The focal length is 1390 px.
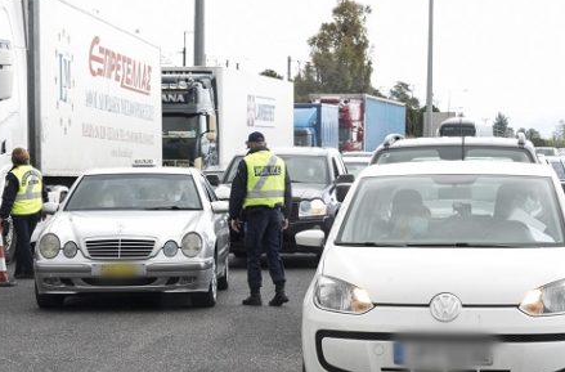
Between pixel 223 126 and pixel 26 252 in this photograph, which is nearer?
pixel 26 252

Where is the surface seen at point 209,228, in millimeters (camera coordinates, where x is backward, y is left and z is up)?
(-13953, 737, -427)

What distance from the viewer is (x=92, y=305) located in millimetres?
14138

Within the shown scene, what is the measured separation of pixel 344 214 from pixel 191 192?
6.73 meters

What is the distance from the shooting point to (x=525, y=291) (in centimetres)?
722

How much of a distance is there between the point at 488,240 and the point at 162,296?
25.3 ft

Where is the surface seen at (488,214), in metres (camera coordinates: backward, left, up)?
(-8.27, -1.23, -0.17)

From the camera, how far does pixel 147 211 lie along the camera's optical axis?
1443 centimetres

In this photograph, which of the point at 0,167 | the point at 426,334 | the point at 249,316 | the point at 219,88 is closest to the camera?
the point at 426,334

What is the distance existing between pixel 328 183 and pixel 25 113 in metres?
4.44

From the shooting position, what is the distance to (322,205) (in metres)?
19.0

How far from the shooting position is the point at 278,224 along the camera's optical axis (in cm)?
1421

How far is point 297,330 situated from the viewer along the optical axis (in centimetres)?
1186

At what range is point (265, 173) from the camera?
1385 centimetres

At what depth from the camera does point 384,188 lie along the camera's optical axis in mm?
8576

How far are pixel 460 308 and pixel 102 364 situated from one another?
3565 mm

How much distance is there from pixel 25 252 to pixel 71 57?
207 inches

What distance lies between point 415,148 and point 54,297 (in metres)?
3.86

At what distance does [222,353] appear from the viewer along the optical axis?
10.4 meters

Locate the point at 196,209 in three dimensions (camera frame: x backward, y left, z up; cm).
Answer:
(-1470, 91, -25)

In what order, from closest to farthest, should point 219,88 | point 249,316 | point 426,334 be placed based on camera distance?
point 426,334
point 249,316
point 219,88

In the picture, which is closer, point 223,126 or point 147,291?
point 147,291

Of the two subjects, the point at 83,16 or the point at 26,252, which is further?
the point at 83,16
